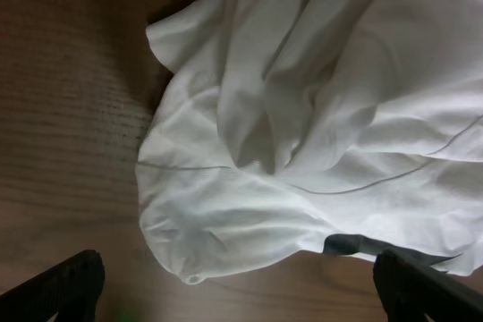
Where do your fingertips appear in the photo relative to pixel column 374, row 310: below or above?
above
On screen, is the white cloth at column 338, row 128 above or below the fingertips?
above
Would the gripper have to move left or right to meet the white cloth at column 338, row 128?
right
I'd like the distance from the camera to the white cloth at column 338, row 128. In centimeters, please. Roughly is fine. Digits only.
8
